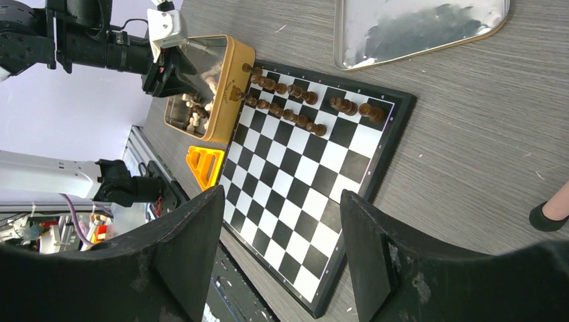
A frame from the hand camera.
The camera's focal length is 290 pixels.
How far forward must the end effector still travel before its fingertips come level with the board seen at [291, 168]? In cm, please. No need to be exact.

17

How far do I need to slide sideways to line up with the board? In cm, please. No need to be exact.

1 to the right

